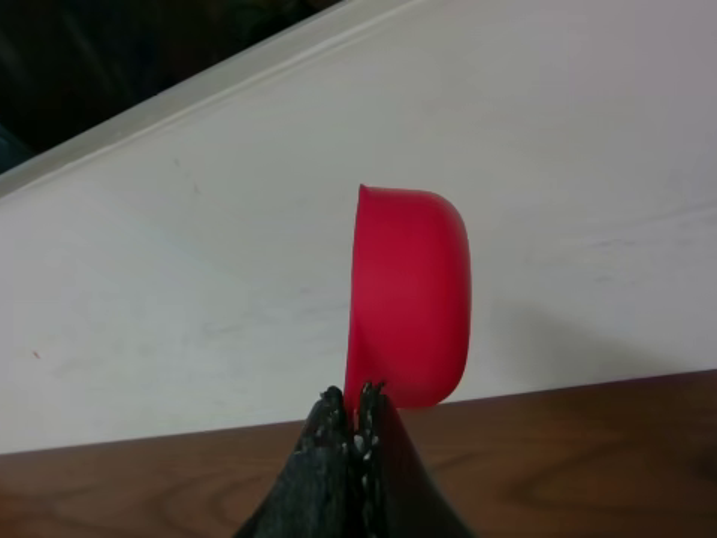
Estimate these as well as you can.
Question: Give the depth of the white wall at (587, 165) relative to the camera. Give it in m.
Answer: About 0.355 metres

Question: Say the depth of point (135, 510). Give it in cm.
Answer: About 56.4 centimetres

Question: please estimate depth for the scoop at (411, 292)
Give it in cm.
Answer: About 10.4 centimetres

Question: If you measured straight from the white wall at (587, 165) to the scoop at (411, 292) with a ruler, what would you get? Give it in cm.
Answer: About 30.6 centimetres

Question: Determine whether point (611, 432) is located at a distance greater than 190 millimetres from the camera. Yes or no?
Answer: Yes

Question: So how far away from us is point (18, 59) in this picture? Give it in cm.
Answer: About 77.2 centimetres

